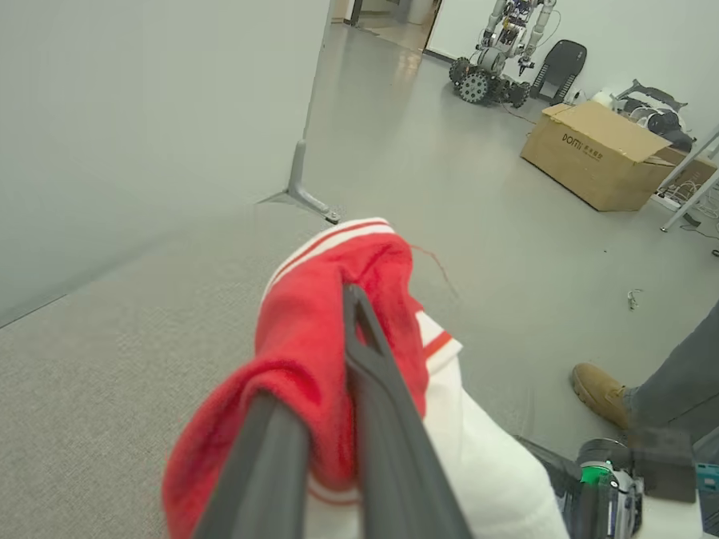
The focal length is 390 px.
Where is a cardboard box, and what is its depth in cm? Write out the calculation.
Pixel: (597, 152)
Edge pixels: (537, 121), (657, 190)
Size in the image = √((657 − 537)² + (190 − 121)²) = 138 px
Physical size ≈ 68.7 cm
Distance from the camera = focal length × physical size ÷ size in the image = 390 × 68.7 ÷ 138 = 194.2 cm
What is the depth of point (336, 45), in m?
3.396
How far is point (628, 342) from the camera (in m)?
1.200
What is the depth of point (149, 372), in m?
0.373
